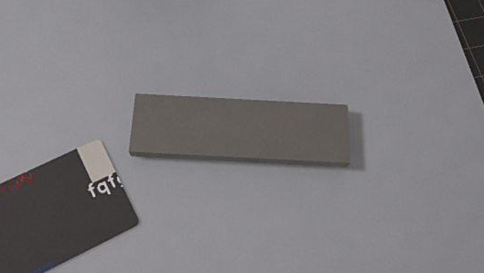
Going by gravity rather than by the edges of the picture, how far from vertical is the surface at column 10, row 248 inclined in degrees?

90

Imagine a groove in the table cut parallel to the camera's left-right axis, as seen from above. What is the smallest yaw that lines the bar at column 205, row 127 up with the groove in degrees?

2

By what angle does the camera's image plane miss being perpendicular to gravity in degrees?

22

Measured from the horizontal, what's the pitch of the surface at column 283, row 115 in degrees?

0

